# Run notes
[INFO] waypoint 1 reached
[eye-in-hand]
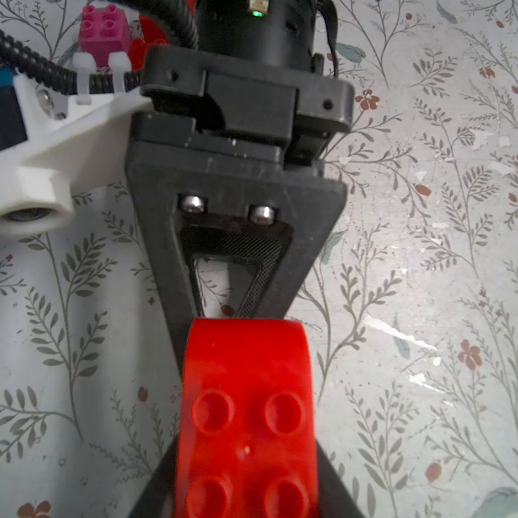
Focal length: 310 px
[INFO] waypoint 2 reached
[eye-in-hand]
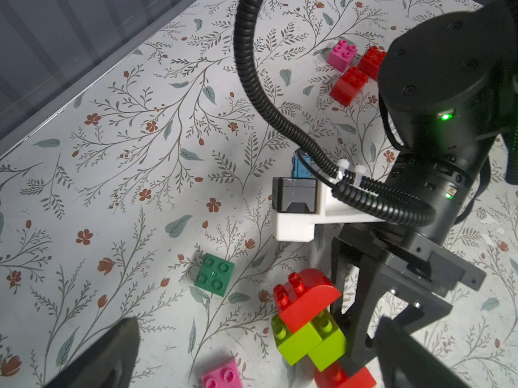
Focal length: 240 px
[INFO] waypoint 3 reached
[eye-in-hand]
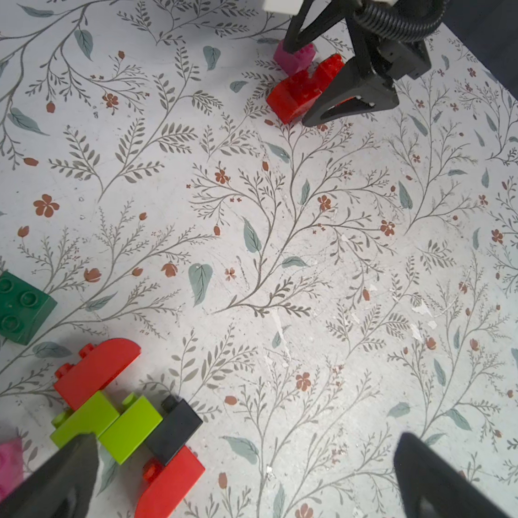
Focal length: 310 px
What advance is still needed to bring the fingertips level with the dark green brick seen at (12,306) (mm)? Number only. 98
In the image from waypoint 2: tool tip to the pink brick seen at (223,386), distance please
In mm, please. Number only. 163
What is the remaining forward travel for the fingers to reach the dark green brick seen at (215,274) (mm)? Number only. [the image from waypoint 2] 119
